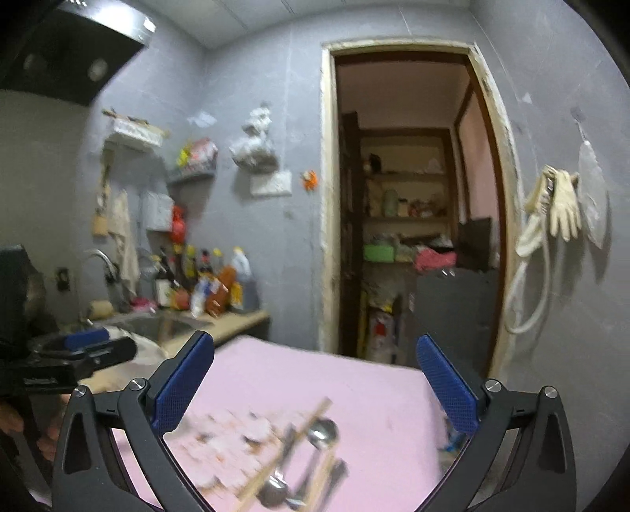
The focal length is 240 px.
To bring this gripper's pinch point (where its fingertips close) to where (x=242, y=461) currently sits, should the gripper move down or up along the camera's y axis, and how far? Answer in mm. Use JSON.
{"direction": "down", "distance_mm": 210}

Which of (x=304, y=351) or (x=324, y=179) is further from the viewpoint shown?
(x=324, y=179)

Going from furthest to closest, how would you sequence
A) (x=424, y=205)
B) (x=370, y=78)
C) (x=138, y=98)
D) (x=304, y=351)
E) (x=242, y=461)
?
(x=424, y=205)
(x=370, y=78)
(x=138, y=98)
(x=304, y=351)
(x=242, y=461)

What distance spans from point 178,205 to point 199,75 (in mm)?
846

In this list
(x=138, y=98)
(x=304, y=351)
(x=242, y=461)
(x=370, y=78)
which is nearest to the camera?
(x=242, y=461)

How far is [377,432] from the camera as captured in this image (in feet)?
0.908

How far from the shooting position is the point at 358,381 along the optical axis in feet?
1.401

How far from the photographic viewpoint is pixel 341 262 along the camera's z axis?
92.6 cm

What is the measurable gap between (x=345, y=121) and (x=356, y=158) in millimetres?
337

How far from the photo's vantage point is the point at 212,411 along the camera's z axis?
0.312 metres

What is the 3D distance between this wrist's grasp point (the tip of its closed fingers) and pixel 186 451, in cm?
27.8

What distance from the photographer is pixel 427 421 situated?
0.932 feet

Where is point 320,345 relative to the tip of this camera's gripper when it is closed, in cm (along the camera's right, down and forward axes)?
(2.9, 28.1, 76.6)

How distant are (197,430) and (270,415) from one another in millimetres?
119

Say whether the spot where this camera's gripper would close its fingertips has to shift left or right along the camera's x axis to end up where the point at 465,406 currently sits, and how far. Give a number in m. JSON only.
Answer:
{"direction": "right", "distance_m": 0.050}

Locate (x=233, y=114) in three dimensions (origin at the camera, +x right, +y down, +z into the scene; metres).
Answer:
(-0.381, -0.717, 0.970)

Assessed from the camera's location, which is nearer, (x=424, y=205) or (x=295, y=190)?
(x=295, y=190)

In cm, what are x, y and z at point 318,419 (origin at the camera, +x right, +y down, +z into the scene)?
(0.9, 24.0, 31.7)

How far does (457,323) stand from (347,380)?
0.919 meters

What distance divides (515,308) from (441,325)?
1.576 ft

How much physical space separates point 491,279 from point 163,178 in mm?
1715

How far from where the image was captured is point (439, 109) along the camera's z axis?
65.65 inches

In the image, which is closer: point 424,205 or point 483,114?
point 483,114

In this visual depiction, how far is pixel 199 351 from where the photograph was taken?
0.093 meters

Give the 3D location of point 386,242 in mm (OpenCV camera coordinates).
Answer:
(625, -176, 1968)

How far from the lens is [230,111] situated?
38.39 inches

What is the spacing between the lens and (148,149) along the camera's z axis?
0.806 metres
